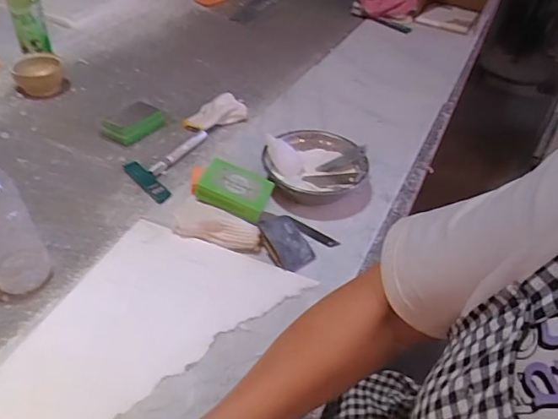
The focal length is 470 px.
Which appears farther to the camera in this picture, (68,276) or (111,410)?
(68,276)

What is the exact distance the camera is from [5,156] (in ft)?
2.56

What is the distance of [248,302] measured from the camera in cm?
57.1

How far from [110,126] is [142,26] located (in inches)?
20.47

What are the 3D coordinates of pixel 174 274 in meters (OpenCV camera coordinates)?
(-0.130, 0.080, 0.587)

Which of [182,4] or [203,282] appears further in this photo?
[182,4]

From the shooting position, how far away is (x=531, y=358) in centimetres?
23.6

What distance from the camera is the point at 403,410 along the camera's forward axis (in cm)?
55.0

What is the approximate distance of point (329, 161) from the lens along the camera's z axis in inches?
29.99

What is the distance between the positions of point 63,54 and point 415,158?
771mm

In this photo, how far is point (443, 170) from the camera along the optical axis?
7.047ft

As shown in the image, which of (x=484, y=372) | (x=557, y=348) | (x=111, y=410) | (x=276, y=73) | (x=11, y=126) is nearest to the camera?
(x=557, y=348)

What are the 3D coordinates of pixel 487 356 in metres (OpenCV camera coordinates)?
(0.115, 0.081, 0.262)

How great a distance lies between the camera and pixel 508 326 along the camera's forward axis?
0.866 feet

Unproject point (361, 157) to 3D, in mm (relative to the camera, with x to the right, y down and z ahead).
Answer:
(131, -82, 751)

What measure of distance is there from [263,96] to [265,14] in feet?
1.49

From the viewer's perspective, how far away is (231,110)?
2.930 feet

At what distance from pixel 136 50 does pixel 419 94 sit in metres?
0.66

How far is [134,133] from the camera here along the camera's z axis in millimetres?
831

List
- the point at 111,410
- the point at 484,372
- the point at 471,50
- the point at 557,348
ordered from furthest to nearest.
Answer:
the point at 471,50, the point at 111,410, the point at 484,372, the point at 557,348

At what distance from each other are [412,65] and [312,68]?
24.1 centimetres

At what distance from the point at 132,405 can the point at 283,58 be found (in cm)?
86.4

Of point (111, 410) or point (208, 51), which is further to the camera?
point (208, 51)
